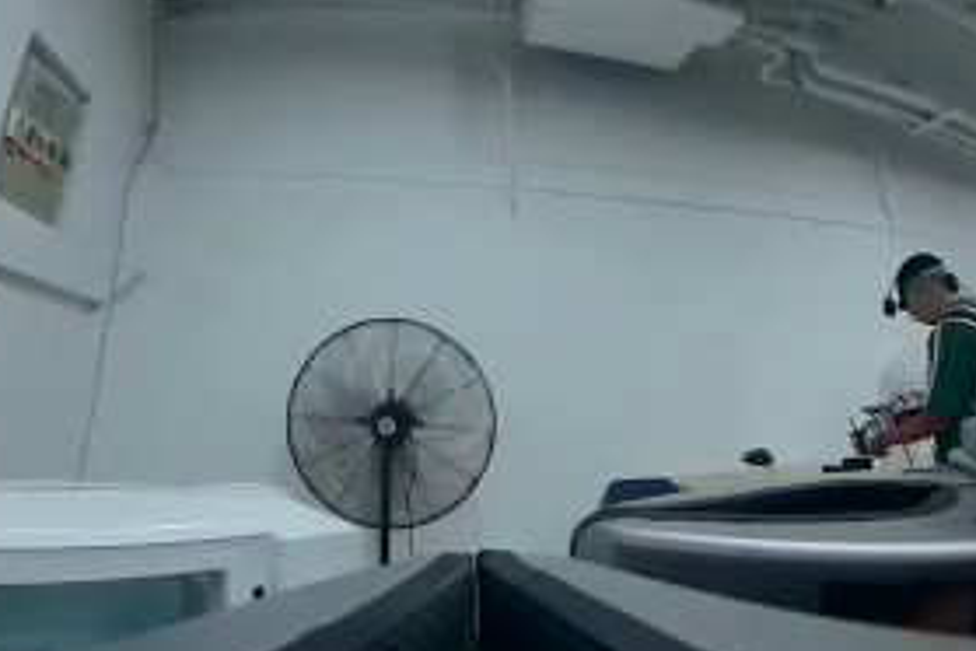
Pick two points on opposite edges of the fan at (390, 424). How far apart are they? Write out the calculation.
Actual size ≈ 77.5 cm
Edge pixels: (315, 349), (464, 497)
Size in pixels = √((464 − 315)² + (497 − 349)²) = 210 px
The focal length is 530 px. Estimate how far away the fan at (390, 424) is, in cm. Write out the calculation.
Distance = focal length × actual size ÷ size in pixels = 530 × 77.5 ÷ 210 = 195.6 cm
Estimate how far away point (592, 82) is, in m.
2.60
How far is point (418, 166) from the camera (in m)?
2.36
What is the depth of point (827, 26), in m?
2.45
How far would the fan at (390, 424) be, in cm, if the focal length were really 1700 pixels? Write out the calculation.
Distance = focal length × actual size ÷ size in pixels = 1700 × 77.5 ÷ 210 = 627.4 cm
